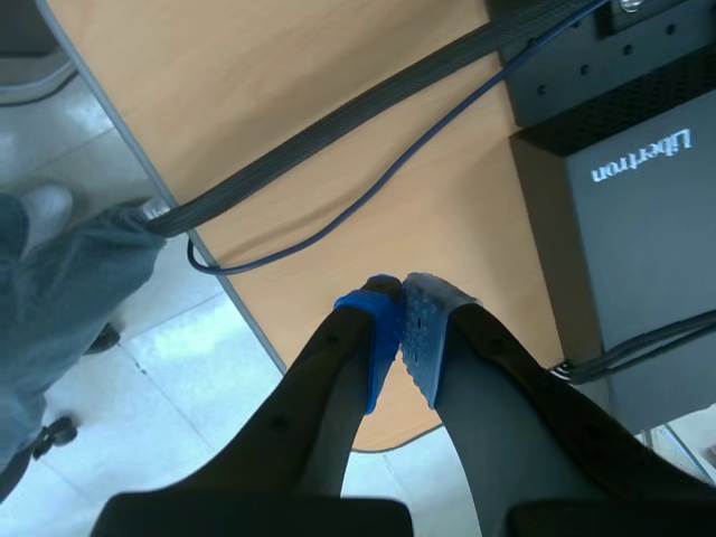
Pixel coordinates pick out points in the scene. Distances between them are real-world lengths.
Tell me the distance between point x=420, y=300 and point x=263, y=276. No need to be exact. Roughly 9 inches.
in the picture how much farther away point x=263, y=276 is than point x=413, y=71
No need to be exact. Roughly 3 inches.
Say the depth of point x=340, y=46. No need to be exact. Roughly 11 inches.
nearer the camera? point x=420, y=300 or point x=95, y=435 Point x=420, y=300.
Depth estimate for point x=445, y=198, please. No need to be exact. Roughly 13 inches.
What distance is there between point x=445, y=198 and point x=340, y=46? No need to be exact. Roughly 5 inches.
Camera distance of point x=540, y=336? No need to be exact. Roughly 15 inches.
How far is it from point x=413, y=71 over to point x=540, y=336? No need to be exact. Roughly 10 inches.
